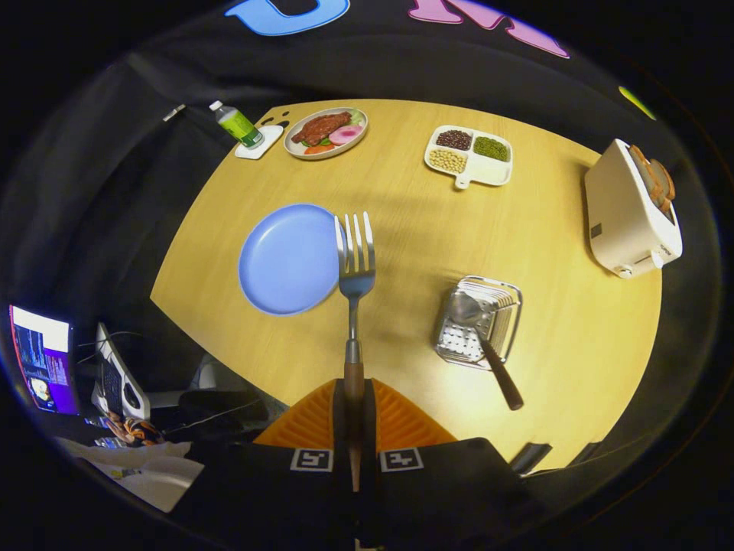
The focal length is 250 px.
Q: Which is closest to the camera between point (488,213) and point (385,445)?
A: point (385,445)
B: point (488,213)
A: A: point (385,445)
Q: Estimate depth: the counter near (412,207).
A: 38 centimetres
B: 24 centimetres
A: A: 38 centimetres
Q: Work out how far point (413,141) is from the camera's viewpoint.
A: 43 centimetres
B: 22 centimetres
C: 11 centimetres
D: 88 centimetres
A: A: 43 centimetres
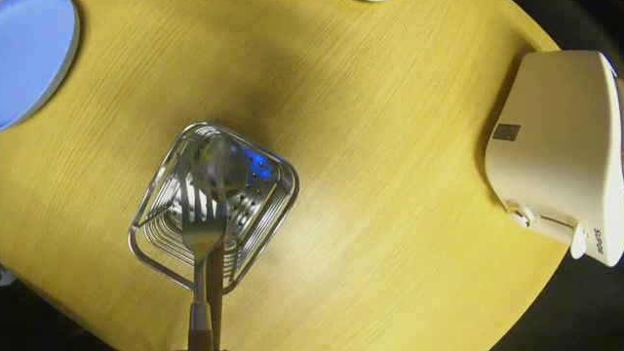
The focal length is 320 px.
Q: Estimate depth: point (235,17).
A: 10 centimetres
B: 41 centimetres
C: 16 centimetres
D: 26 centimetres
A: D: 26 centimetres
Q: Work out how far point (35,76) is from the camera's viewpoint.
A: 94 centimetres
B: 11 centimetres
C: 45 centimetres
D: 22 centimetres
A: D: 22 centimetres
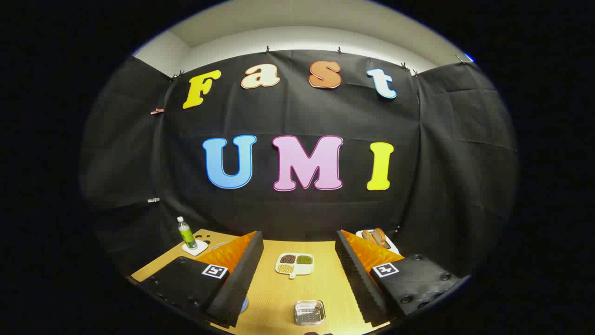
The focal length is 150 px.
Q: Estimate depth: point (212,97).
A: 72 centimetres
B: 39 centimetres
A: A: 72 centimetres
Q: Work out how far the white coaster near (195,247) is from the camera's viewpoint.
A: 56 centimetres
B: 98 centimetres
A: A: 56 centimetres
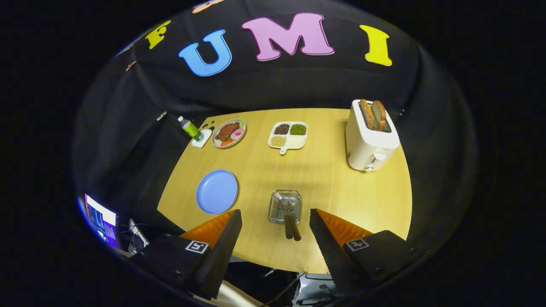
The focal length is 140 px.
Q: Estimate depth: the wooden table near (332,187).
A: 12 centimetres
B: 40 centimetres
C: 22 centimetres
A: B: 40 centimetres
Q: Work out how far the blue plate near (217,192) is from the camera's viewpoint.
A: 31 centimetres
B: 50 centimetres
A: B: 50 centimetres
